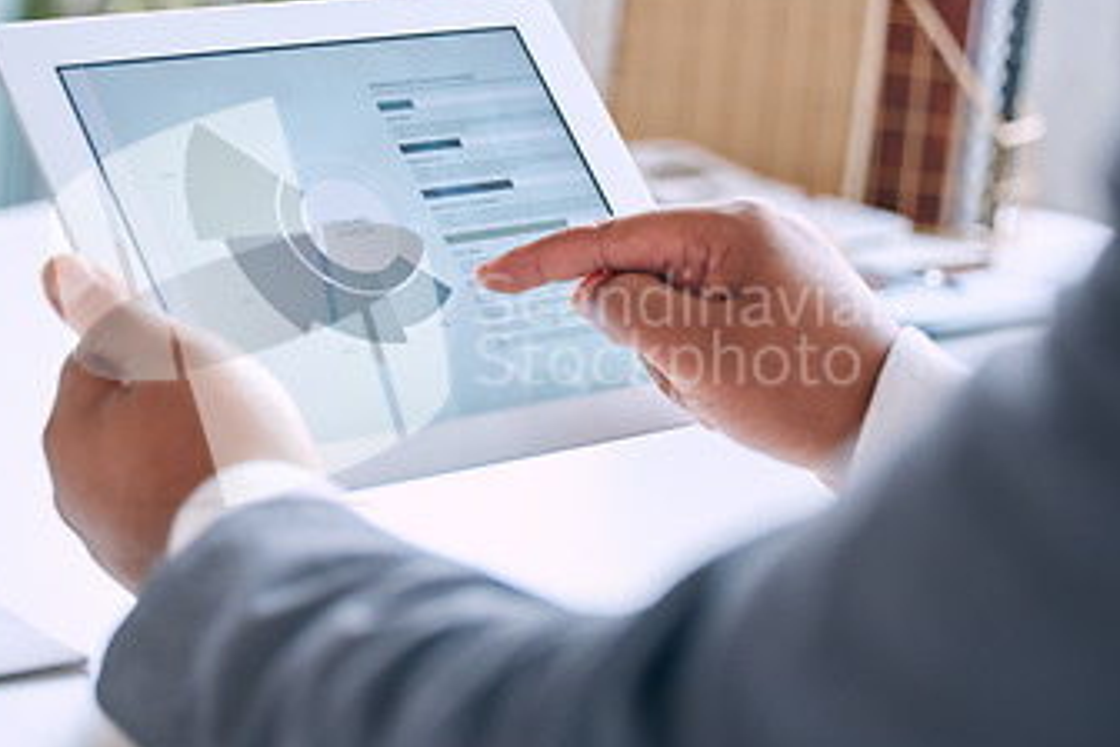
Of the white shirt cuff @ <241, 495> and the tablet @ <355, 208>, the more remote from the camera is the tablet.
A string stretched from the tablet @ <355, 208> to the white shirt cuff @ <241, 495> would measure 17 centimetres.
